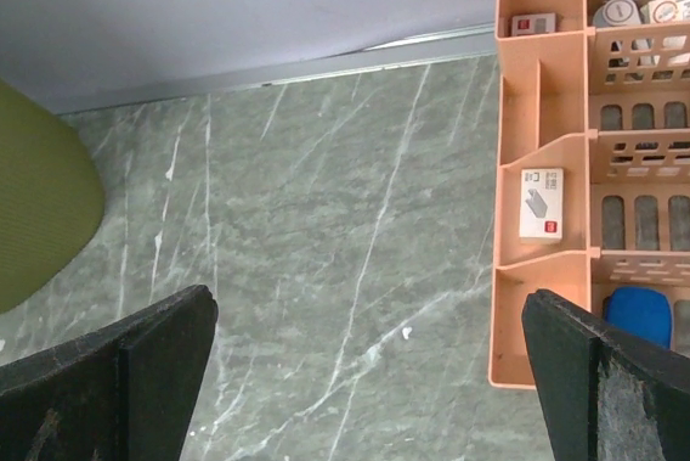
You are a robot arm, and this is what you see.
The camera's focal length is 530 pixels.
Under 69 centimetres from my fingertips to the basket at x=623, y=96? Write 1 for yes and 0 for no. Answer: 1
